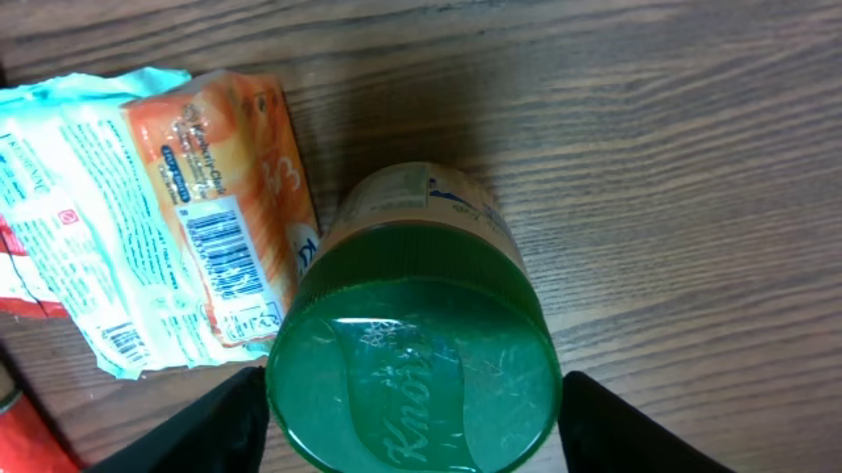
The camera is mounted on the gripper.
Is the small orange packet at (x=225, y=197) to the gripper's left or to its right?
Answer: Left
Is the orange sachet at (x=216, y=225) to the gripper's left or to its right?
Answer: Left
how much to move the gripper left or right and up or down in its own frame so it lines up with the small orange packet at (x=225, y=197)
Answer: 4.9 centimeters to the left / 3.4 centimeters up
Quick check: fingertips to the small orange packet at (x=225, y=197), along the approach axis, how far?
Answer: 3.1 centimeters
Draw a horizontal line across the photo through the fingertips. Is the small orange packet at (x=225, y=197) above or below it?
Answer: Above
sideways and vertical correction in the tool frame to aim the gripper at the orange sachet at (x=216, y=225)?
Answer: 5.2 centimeters to the left / 2.7 centimeters up
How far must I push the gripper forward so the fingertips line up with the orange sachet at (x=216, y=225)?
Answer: 3.0 centimeters
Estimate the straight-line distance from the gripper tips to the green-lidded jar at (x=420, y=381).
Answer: 0.9 centimeters
